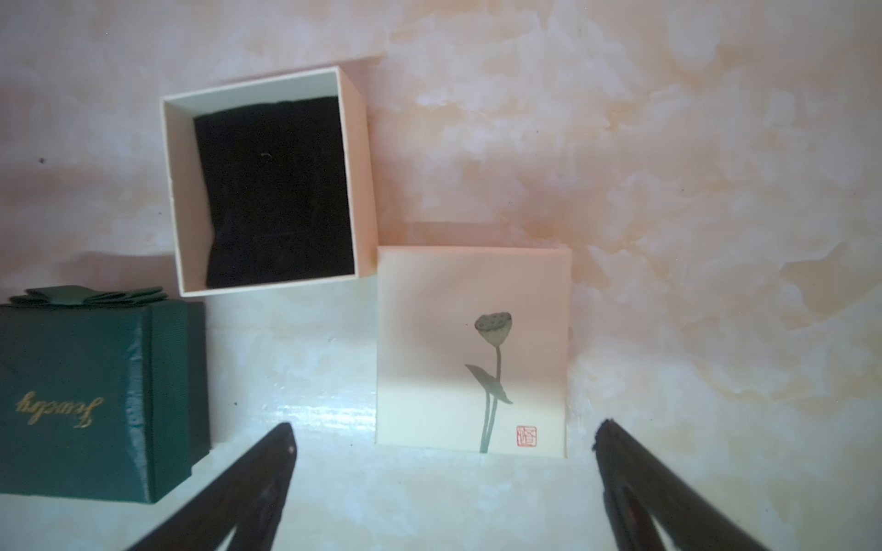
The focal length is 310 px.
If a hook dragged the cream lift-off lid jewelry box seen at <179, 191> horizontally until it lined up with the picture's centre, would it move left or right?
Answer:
right
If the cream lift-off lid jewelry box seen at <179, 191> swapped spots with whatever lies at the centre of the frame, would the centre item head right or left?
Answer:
left
